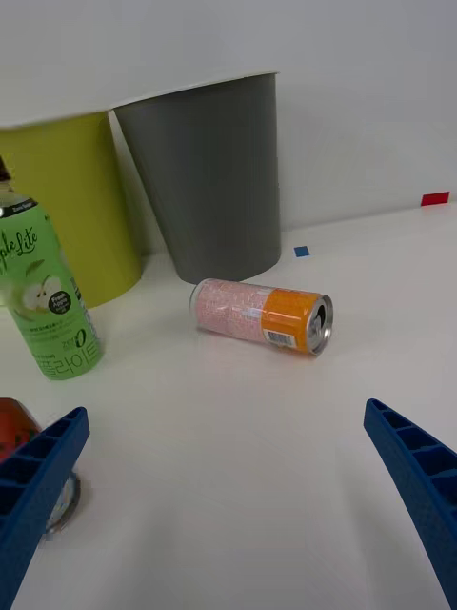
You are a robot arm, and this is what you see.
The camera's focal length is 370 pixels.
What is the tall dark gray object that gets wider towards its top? A gray bin
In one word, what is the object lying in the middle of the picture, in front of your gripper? Can
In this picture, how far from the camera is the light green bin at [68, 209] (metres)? 0.438
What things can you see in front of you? I can see a green bottle, two cans, a yellow-green bin, a gray bin and small blue and red marks on a white surface.
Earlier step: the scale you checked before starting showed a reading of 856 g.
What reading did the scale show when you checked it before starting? The scale showed 856 g.
